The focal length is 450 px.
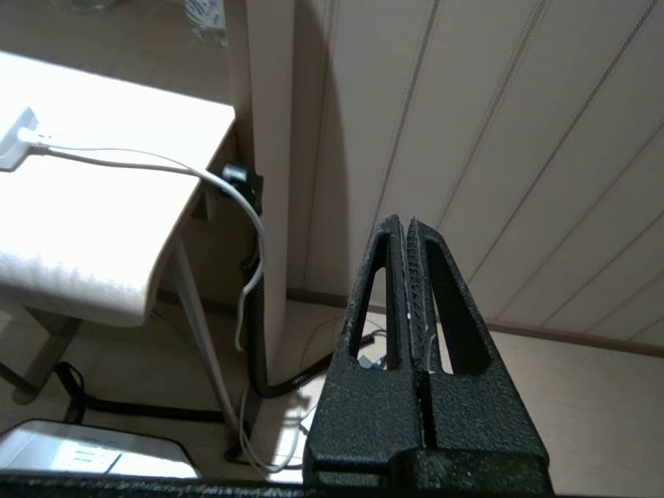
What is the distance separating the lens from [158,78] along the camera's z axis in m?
0.448

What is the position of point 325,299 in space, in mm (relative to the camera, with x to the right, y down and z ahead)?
(-16, 125, 1136)

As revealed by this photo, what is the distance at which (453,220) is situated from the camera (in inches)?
31.56

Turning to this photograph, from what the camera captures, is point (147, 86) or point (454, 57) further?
point (454, 57)

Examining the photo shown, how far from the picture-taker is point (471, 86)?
57.9 cm

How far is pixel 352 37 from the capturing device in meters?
0.558

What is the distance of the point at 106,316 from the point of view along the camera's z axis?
0.343m

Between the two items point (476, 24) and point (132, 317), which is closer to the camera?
point (132, 317)

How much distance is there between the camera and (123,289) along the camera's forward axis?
330 mm

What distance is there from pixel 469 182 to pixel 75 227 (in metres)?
0.567

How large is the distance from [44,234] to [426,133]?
500 mm

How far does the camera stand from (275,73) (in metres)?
0.482

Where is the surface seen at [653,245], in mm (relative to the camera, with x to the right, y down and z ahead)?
(577, -6, 755)

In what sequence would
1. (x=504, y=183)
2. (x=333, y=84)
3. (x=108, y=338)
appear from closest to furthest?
(x=333, y=84)
(x=504, y=183)
(x=108, y=338)

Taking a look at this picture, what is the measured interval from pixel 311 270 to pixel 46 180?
703mm

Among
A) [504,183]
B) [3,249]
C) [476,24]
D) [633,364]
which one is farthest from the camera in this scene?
[633,364]

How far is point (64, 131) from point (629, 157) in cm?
69.4

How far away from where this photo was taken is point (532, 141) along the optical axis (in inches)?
24.68

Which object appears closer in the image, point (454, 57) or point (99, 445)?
point (454, 57)

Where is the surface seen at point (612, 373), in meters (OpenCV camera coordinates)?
(0.776, 0.344, 1.172)

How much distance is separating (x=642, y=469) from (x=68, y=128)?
1355mm

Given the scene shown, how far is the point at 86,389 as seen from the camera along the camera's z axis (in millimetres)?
992

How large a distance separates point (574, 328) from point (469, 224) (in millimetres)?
482
